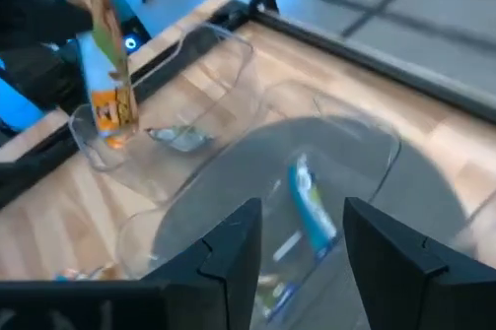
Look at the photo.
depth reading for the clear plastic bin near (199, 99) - 0.569 m
